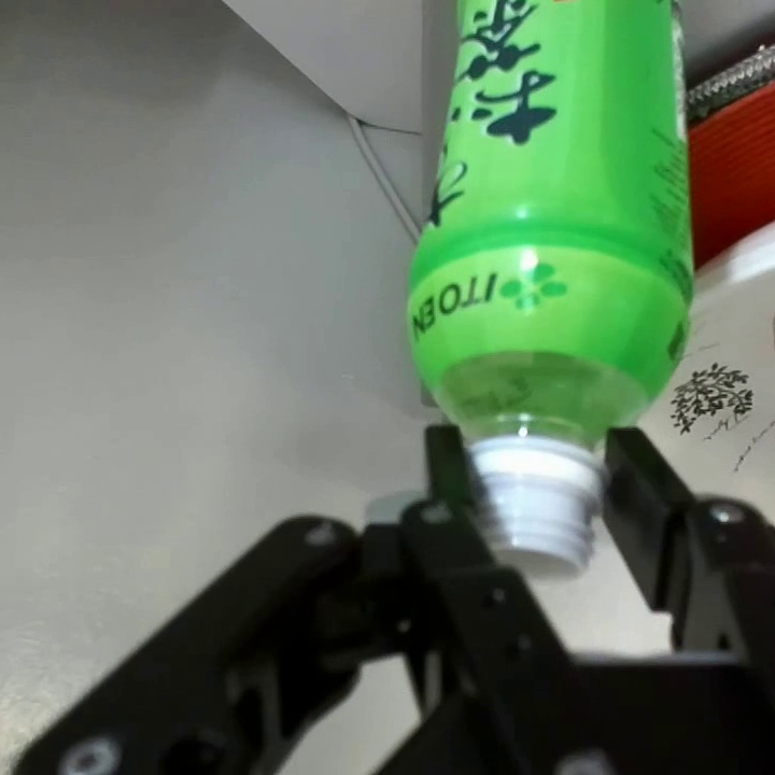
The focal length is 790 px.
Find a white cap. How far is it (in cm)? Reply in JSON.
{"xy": [533, 490], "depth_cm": 15.3}
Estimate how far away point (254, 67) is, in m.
0.79
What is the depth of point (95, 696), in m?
0.09
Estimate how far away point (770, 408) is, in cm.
45.1
